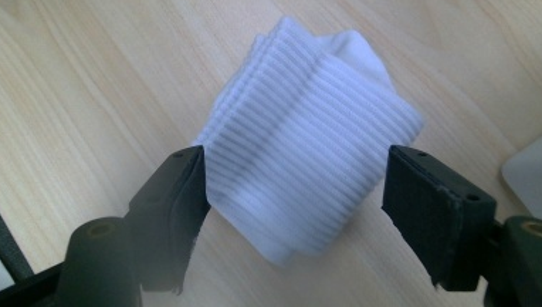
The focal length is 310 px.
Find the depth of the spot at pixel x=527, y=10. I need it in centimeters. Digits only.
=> 15
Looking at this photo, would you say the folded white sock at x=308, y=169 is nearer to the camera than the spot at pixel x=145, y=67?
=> yes
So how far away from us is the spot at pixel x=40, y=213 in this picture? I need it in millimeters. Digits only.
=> 167
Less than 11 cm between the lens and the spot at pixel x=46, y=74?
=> no
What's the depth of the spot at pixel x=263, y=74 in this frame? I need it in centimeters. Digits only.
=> 12
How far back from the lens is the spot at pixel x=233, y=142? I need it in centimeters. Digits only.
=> 13
